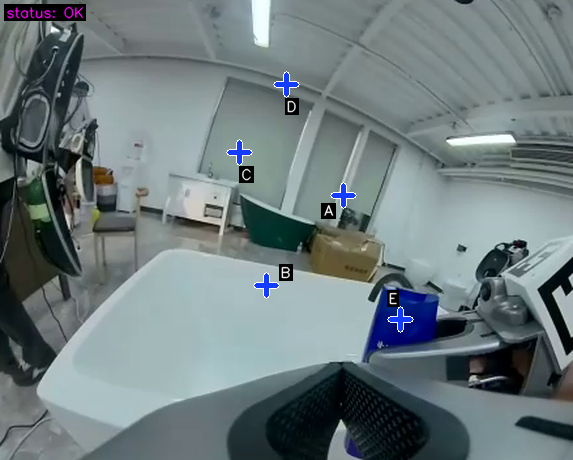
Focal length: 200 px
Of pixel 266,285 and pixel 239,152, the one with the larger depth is pixel 239,152.
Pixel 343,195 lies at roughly 3.8 meters from the camera.
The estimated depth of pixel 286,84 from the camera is 3.3 meters.
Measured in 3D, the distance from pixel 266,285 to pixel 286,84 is 3.7 meters.
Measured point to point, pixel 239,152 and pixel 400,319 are 3.9 meters apart.
